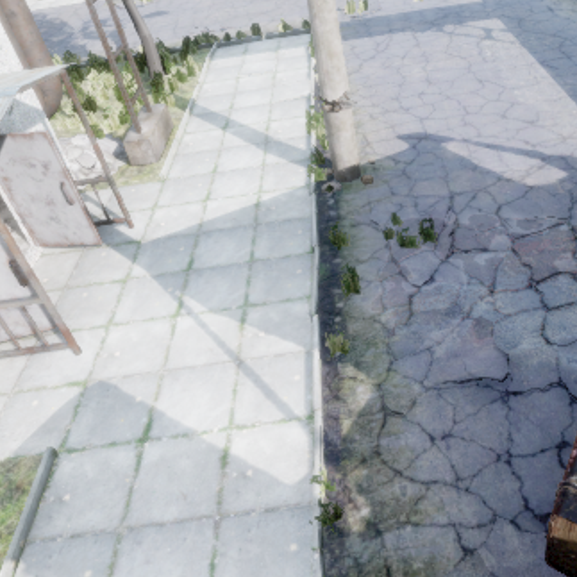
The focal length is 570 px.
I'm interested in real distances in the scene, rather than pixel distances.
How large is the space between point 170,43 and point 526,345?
1614 centimetres

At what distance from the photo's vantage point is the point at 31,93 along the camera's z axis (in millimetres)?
10639

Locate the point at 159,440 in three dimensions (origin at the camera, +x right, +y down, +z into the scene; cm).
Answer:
(-143, 170, 711)

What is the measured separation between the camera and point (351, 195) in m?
10.0

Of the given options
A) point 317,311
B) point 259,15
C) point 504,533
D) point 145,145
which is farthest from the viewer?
point 259,15

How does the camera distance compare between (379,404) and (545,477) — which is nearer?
(545,477)

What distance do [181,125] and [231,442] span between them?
8577 millimetres

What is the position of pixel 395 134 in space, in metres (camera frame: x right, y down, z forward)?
(2.24, -3.19, 11.32)

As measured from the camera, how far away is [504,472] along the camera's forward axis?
585 centimetres

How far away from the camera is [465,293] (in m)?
7.72

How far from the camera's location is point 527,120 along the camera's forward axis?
35.3 feet

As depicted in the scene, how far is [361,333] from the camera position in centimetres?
762

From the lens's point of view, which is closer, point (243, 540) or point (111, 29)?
point (243, 540)

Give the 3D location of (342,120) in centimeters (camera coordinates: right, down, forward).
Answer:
(95, -292, 955)

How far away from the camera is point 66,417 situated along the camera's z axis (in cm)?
769

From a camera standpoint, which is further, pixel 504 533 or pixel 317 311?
pixel 317 311

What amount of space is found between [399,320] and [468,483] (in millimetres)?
2351

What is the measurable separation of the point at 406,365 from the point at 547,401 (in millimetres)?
1663

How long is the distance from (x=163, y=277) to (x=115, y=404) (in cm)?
234

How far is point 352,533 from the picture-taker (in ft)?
19.1

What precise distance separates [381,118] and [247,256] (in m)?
4.91

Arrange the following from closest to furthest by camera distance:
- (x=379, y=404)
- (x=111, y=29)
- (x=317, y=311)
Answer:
(x=379, y=404) < (x=317, y=311) < (x=111, y=29)

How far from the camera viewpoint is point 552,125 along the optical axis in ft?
34.2
